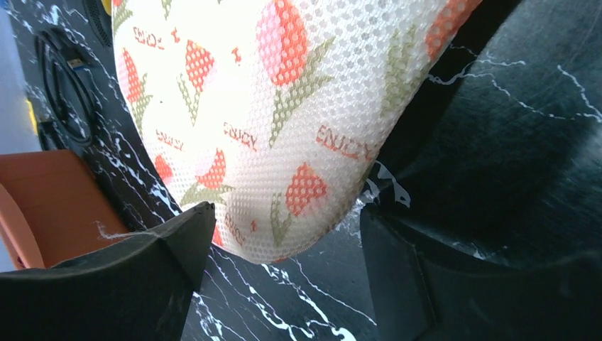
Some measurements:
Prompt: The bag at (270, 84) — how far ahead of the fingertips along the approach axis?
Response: That'd be 1.4cm.

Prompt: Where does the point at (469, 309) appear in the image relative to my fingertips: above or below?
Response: The point at (469, 309) appears below the fingertips in the image.

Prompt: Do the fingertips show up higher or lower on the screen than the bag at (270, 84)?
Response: The fingertips are lower in the photo.

